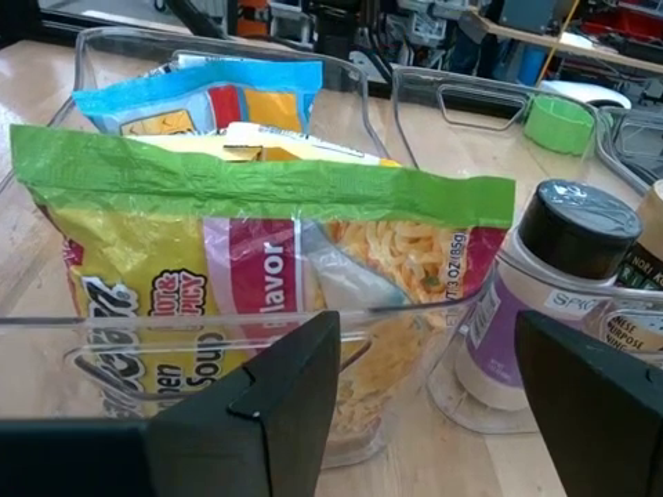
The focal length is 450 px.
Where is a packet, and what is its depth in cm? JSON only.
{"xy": [213, 94], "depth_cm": 23.7}
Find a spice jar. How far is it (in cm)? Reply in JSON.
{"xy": [579, 229], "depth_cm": 16.9}
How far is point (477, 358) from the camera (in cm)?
22.4
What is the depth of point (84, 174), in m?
0.092
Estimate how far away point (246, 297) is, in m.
0.107
